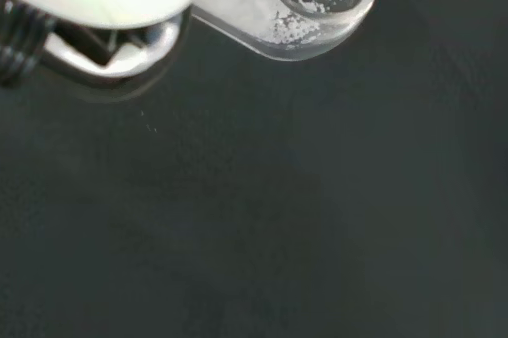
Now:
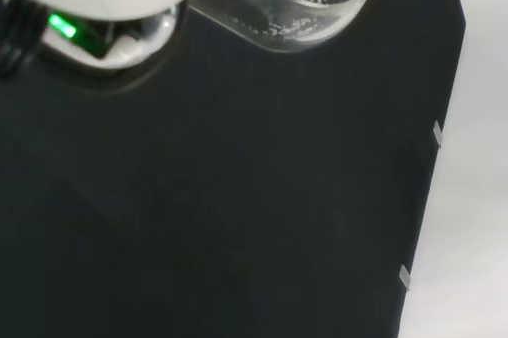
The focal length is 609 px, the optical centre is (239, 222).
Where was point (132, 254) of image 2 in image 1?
[217, 294]
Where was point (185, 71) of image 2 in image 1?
[249, 106]
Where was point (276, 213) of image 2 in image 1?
[366, 240]
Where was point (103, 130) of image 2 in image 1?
[172, 172]
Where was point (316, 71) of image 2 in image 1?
[388, 90]
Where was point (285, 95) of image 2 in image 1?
[358, 118]
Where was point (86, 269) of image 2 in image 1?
[171, 313]
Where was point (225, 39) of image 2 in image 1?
[286, 70]
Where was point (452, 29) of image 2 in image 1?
out of view
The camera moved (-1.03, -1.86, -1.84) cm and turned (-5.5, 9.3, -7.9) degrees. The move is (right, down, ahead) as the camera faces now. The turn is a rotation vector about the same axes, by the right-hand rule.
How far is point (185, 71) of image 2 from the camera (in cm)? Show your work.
In image 1: (249, 106)
Lens distortion: small
With the camera's turn undone = (249, 106) rotated by (5.5, -9.3, 7.9) degrees = (169, 39)
Parallax in y = 39 - 71 = -32 px
Pixels from centre = 39 - 222 = -183 px
Depth = (focal length * move down - pixels from centre * move ahead) / parallax = (609 * (-1.86) - (-183) * (-1.84)) / (-32) = (-1132.74 - 336.72) / (-32) = -1469.46 / (-32) = 45.9 cm
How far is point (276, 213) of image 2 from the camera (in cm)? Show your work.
In image 1: (366, 240)
Lens distortion: small
With the camera's turn undone = (366, 240) rotated by (5.5, -9.3, 7.9) degrees = (266, 192)
Parallax in y = 192 - 213 = -21 px
Pixels from centre = 192 - 222 = -30 px
Depth = (focal length * move down - pixels from centre * move ahead) / parallax = (609 * (-1.86) - (-30) * (-1.84)) / (-21) = (-1132.74 - 55.2) / (-21) = -1187.94 / (-21) = 56.6 cm
